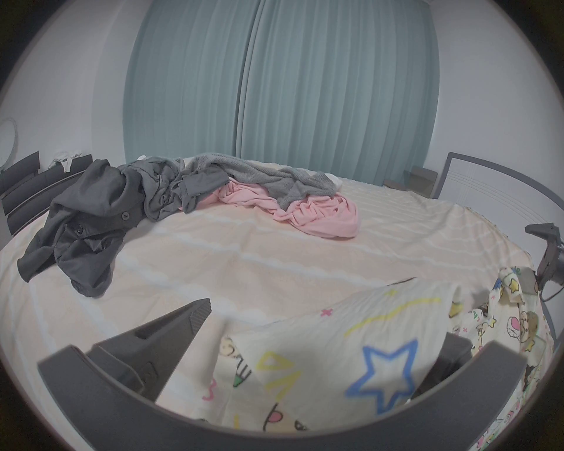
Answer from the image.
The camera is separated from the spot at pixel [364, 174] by 119.1 cm.
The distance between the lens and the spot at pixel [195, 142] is 118.2 cm.
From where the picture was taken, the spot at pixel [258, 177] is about 31.2 cm away.
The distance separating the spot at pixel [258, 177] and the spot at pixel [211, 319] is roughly 27.1 cm.
